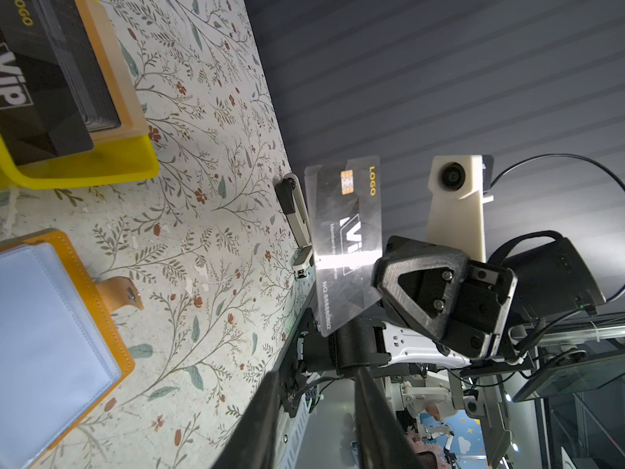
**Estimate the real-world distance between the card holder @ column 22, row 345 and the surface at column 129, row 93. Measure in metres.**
0.162

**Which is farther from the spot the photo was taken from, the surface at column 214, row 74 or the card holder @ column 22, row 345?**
surface at column 214, row 74

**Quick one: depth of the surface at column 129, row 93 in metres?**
0.195

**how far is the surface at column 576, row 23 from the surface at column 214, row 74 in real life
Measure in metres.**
0.697

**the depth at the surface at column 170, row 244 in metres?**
0.259

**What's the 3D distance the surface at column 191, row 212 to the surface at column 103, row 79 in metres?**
0.140

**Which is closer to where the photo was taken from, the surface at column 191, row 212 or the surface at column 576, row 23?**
surface at column 191, row 212

